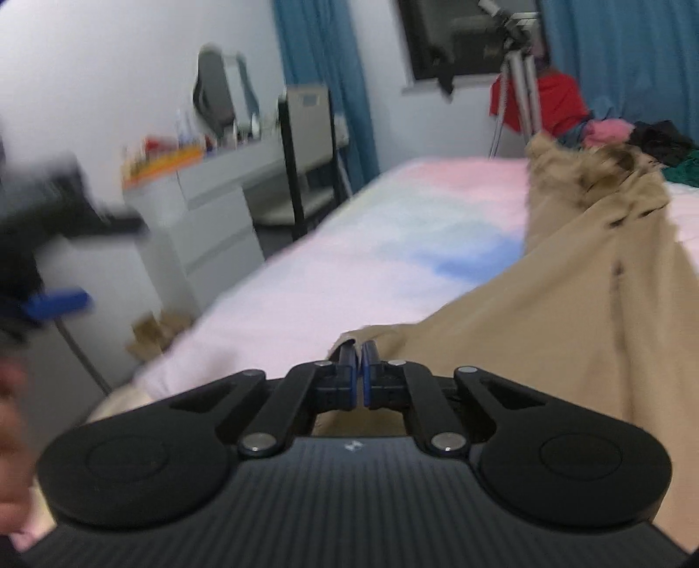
When the point at x=247, y=235 and the point at x=295, y=72 are compared by distance to the camera, the closer is the point at x=247, y=235.
The distance from the camera to the point at x=114, y=98 comes out to 89.5 cm.
In camera coordinates, the point at x=245, y=314 has a depth of 32.0 cm.
Ranking the point at x=318, y=19 and the point at x=336, y=238 by depth, the farther comes out as the point at x=318, y=19.
